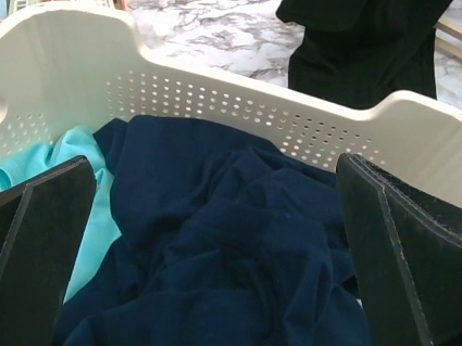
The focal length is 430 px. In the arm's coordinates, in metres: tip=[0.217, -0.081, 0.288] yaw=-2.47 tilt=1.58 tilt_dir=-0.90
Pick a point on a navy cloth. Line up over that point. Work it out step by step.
Navy cloth: pixel (227, 270)
Spot straight below the gripper: (189, 288)
Gap right in the image ≈ 0.024 m
Gap up in the image ≈ 0.016 m
Image right, in the arm's axes = (cos(yaw), sin(yaw)) = (cos(-2.47), sin(-2.47)) = (-0.783, -0.622)
Image up, in the arm's axes = (-sin(yaw), cos(yaw)) = (0.622, -0.783)
Move = gap right * image right + gap up * image up = 0.024 * (-0.783, -0.622) + 0.016 * (0.622, -0.783) = (-0.009, -0.027) m
Target = tip + move = (0.217, -0.081) + (-0.009, -0.027) = (0.208, -0.108) m
Length of the move = sqrt((-0.009)^2 + (-0.027)^2) = 0.028 m
Already lined up (within 0.02 m)? 0.028 >= 0.02, so no
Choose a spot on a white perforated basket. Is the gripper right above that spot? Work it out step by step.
White perforated basket: pixel (61, 66)
Spot straight below the gripper: (189, 288)
Gap right in the image ≈ -0.115 m
Gap up in the image ≈ 0.170 m
Image right, in the arm's axes = (cos(yaw), sin(yaw)) = (cos(-2.47), sin(-2.47)) = (-0.783, -0.622)
Image up, in the arm's axes = (-sin(yaw), cos(yaw)) = (0.622, -0.783)
Move = gap right * image right + gap up * image up = -0.115 * (-0.783, -0.622) + 0.170 * (0.622, -0.783) = (0.196, -0.062) m
Target = tip + move = (0.217, -0.081) + (0.196, -0.062) = (0.413, -0.143) m
Length of the move = sqrt(0.196^2 + (-0.062)^2) = 0.206 m
Lined up (within 0.02 m)? 0.206 >= 0.02, so no
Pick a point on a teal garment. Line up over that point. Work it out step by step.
Teal garment: pixel (34, 159)
Spot straight below the gripper: (189, 288)
Gap right in the image ≈ -0.133 m
Gap up in the image ≈ 0.117 m
Image right, in the arm's axes = (cos(yaw), sin(yaw)) = (cos(-2.47), sin(-2.47)) = (-0.783, -0.622)
Image up, in the arm's axes = (-sin(yaw), cos(yaw)) = (0.622, -0.783)
Move = gap right * image right + gap up * image up = -0.133 * (-0.783, -0.622) + 0.117 * (0.622, -0.783) = (0.177, -0.009) m
Target = tip + move = (0.217, -0.081) + (0.177, -0.009) = (0.394, -0.090) m
Length of the move = sqrt(0.177^2 + (-0.009)^2) = 0.177 m
Already lined up (within 0.02 m)? 0.177 >= 0.02, so no
